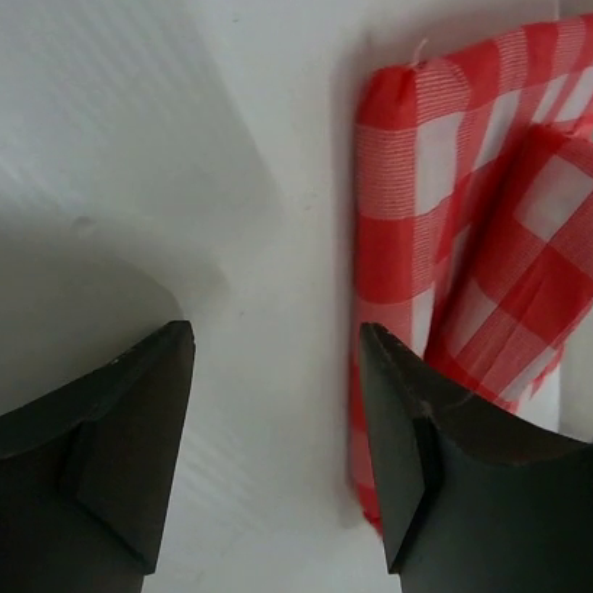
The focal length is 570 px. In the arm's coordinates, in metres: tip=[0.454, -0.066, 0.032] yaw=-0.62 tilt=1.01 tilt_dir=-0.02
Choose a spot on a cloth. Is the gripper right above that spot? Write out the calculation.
Cloth: pixel (444, 121)
Going straight down, the gripper lands at: (219, 308)
Offset right in the image ≈ 0.080 m
Offset up in the image ≈ 0.046 m
Image right, in the arm's axes = (cos(yaw), sin(yaw)) = (cos(-0.62), sin(-0.62)) = (0.814, -0.581)
Image up, in the arm's axes = (-sin(yaw), cos(yaw)) = (0.581, 0.814)
Move = offset right × image right + offset up × image up = 0.080 × (0.814, -0.581) + 0.046 × (0.581, 0.814) = (0.092, -0.009) m
Target = tip + move = (0.454, -0.066) + (0.092, -0.009) = (0.546, -0.075) m
Distance to move = √(0.092² + (-0.009)²) = 0.092 m
Lined up (within 0.02 m)? 0.092 ≥ 0.02, so no
